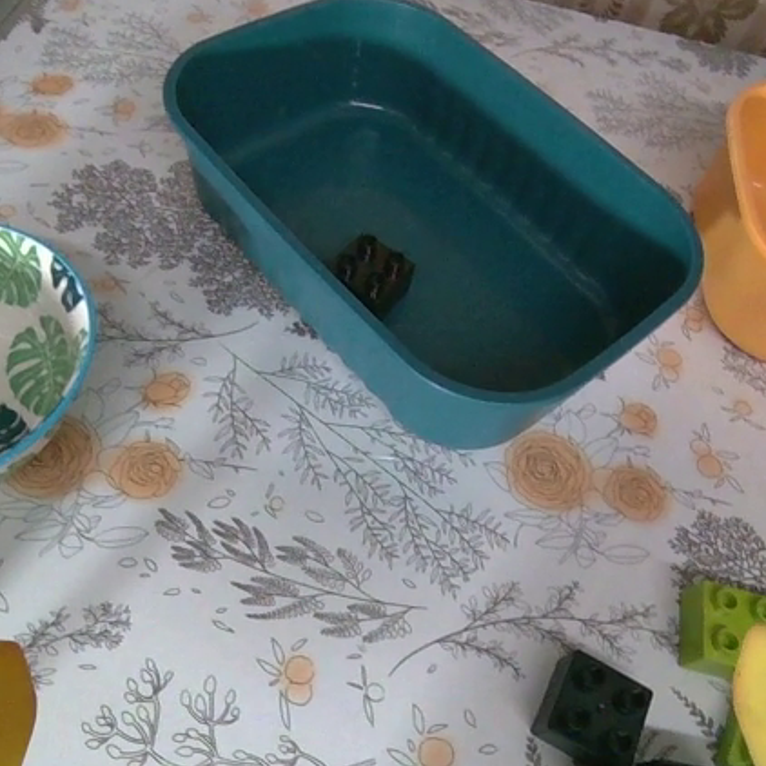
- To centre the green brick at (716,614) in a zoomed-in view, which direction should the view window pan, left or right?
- right
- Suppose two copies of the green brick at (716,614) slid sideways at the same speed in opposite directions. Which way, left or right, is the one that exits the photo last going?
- left
